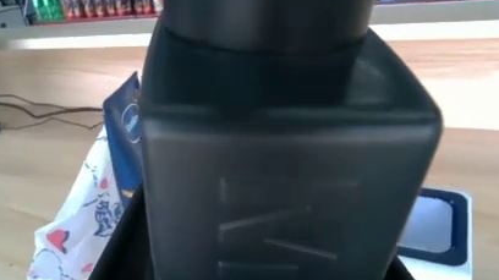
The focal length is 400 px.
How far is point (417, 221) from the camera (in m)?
0.301
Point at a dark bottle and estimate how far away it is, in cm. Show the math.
Pixel: (290, 110)
Endpoints: (145, 163), (428, 166)
Apparent span = √((428 - 145)² + (166 - 163)²) = 283 px
Actual span ≈ 3.6 cm
Distance from the camera = focal length × actual span / apparent span = 400 × 3.6 / 283 = 5.1 cm
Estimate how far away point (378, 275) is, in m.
0.063
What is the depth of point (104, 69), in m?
0.735
